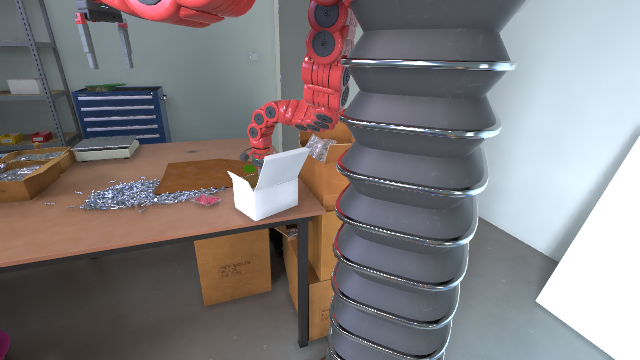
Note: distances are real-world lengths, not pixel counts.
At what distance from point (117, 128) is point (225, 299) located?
2130 mm

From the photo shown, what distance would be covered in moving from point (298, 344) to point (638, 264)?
5.449 ft

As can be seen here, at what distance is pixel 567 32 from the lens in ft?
6.24

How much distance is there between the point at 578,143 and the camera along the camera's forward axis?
1916 millimetres

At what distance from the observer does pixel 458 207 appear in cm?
42.1

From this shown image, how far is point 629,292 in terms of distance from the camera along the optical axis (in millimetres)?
1426

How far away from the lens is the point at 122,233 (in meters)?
0.99

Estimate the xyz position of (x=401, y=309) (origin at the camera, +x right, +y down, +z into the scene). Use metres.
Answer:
(0.126, 0.200, 0.464)

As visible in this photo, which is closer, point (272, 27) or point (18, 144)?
point (18, 144)

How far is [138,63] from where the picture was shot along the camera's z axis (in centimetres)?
312.0

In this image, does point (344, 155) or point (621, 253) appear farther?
point (621, 253)

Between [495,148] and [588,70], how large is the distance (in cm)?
79.0

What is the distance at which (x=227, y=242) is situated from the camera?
157.9 centimetres

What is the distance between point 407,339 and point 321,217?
783 millimetres

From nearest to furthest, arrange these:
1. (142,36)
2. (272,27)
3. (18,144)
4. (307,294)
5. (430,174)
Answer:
1. (430,174)
2. (307,294)
3. (18,144)
4. (142,36)
5. (272,27)

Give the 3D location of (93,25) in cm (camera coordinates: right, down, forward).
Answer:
(-217.7, -148.5, 288.6)

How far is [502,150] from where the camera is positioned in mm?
2419

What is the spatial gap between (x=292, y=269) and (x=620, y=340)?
1608mm

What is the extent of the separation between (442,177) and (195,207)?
1025 mm

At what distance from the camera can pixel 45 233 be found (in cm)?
98.3

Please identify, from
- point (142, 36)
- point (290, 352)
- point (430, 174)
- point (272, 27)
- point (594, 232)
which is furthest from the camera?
point (272, 27)

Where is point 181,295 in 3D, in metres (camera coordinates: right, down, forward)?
(-0.807, 0.673, 1.749)

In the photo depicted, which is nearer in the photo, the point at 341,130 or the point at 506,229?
the point at 341,130
